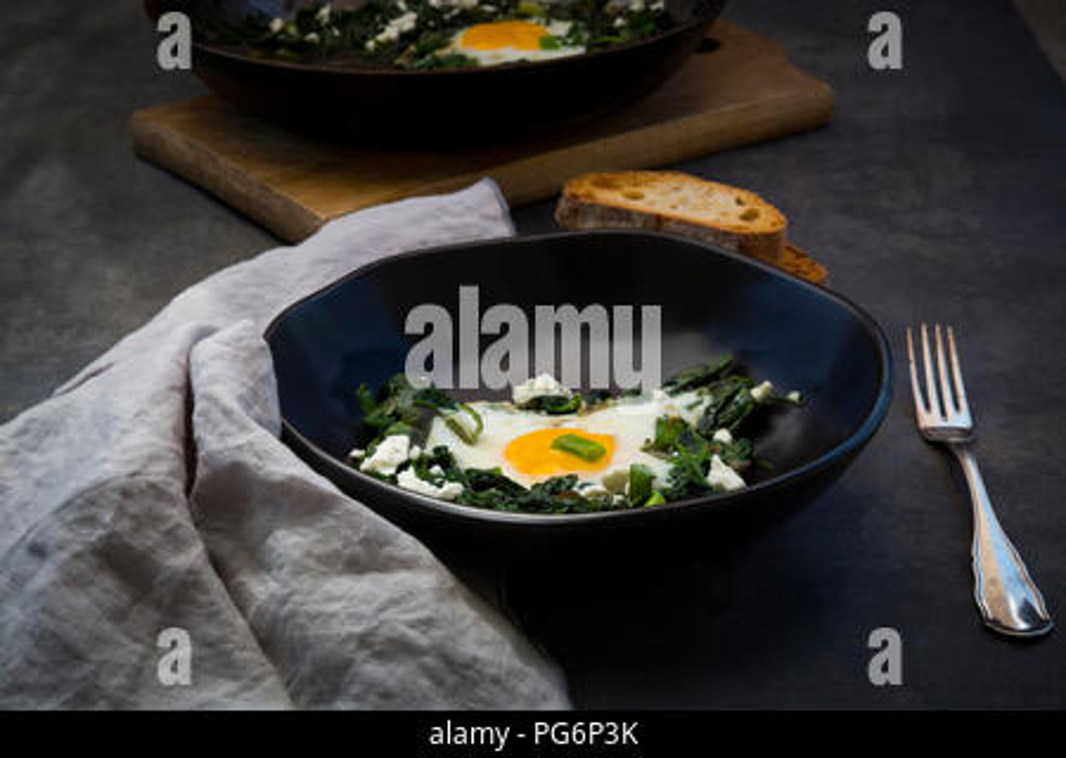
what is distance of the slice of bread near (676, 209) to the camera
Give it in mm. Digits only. 775
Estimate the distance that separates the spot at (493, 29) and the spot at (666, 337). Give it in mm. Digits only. 275
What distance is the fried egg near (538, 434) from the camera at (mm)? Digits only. 591
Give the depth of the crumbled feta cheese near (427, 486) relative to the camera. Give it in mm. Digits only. 565
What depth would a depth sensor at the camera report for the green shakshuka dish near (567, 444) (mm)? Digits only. 576
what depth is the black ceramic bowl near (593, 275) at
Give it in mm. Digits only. 679
